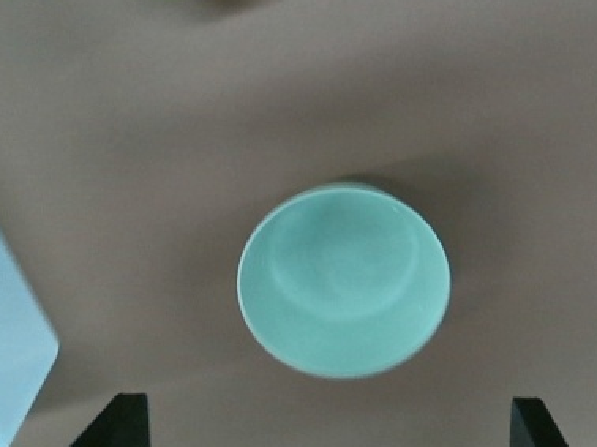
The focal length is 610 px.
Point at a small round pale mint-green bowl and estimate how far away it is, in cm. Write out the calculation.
Position in the image: (343, 278)
Edges: (272, 354), (413, 212)
Apparent size = sqrt((413 - 272)**2 + (354 - 212)**2) = 200 px
Real size ~ 11.9 cm
Depth = focal length * real size / apparent size = 610 * 11.9 / 200 = 36.3 cm
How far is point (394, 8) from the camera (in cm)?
33.2
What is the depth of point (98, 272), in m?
0.38
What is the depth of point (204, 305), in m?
0.39
